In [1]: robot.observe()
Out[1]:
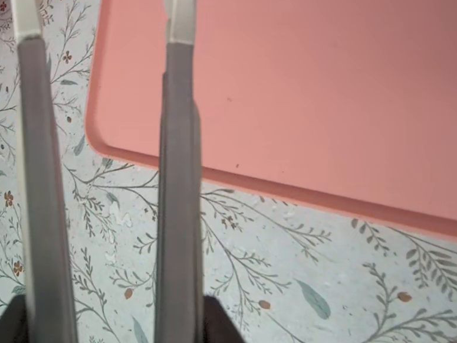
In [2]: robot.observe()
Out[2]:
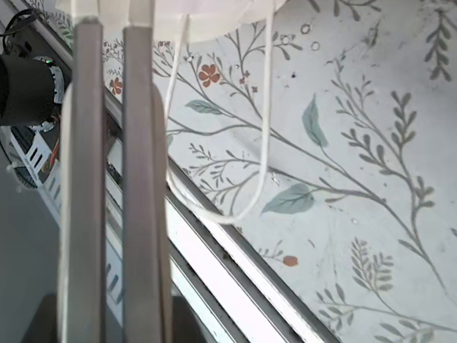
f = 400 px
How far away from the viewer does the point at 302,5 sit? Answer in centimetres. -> 25
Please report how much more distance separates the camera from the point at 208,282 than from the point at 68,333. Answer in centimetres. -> 23
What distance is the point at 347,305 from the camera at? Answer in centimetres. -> 26
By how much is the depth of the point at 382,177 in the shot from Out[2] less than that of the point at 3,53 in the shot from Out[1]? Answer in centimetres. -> 23
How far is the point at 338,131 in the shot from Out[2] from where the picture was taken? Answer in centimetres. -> 25
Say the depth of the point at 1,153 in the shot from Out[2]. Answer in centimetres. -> 42
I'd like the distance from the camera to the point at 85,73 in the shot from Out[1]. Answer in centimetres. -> 40
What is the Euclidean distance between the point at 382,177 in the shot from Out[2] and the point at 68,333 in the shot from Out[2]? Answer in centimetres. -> 20
